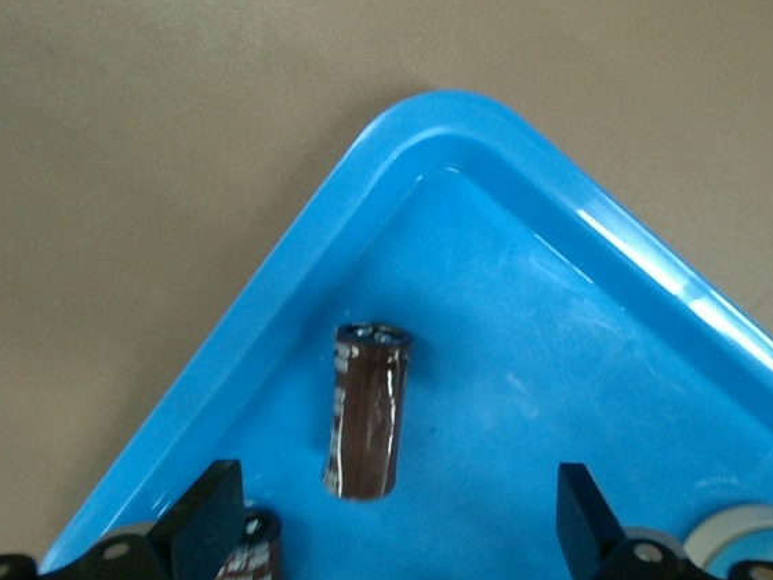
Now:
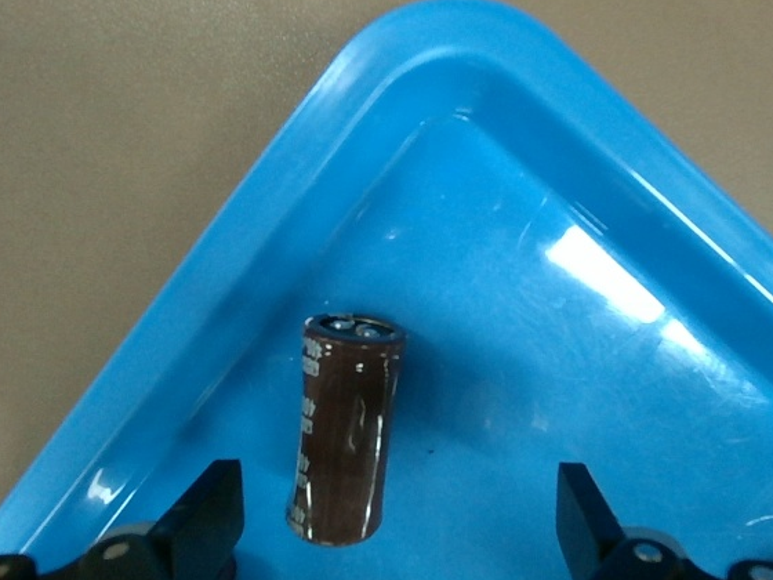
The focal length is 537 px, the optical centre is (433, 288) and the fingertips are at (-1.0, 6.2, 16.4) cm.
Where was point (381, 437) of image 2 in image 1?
[394, 419]
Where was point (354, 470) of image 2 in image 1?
[374, 444]
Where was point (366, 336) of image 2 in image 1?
[382, 341]
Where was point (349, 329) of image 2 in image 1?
[369, 336]
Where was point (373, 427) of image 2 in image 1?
[388, 412]
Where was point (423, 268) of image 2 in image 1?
[425, 284]
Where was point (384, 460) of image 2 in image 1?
[397, 436]
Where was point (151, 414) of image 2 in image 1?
[217, 403]
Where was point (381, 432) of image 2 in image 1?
[395, 416]
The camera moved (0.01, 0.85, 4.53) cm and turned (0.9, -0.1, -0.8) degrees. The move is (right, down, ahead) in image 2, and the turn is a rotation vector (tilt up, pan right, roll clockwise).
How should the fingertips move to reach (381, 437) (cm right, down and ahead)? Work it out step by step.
Match in image 1: (394, 419)
Lens distortion: small
With the camera's turn undone = (394, 419) rotated by (-0.9, 0.1, 0.8) degrees = (393, 427)
Parallax in x = 393 - 381 = 12 px
Pixels from centre = 393 - 433 = -40 px
Depth = (focal length * move right - pixels from centre * move ahead) / parallax = (537 * 0.01 - (-40) * 4.53) / 12 = (5.37 - (-181.2)) / 12 = 186.57 / 12 = 15.5 cm
Right of the camera = (x - centre x) * depth / focal length = (381 - 433) * 15.5 / 537 = -1.5 cm
Down from the camera = (y - centre y) * depth / focal length = (437 - 288) * 15.5 / 537 = 4.3 cm
Offset = (right, down, depth) - fingertips = (-1.5, 4.3, 15.5) - (-1.0, 6.2, 16.4) = (-0.5, -1.9, -0.9) cm
Is that point where the fingertips would close? no
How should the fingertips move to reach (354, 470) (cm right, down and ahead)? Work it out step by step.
Match in image 1: (374, 444)
Lens distortion: small
With the camera's turn undone = (374, 444) rotated by (-0.9, 0.1, 0.8) degrees = (372, 452)
Parallax in x = 372 - 354 = 18 px
Pixels from centre = 372 - 433 = -61 px
Depth = (focal length * move right - pixels from centre * move ahead) / parallax = (537 * 0.01 - (-61) * 4.53) / 18 = (5.37 - (-276.33)) / 18 = 281.7 / 18 = 15.6 cm
Right of the camera = (x - centre x) * depth / focal length = (354 - 433) * 15.6 / 537 = -2.3 cm
Down from the camera = (y - centre y) * depth / focal length = (470 - 288) * 15.6 / 537 = 5.3 cm
Offset = (right, down, depth) - fingertips = (-2.3, 5.3, 15.6) - (-1.0, 6.2, 16.4) = (-1.3, -0.9, -0.8) cm
Is that point where the fingertips would close? maybe
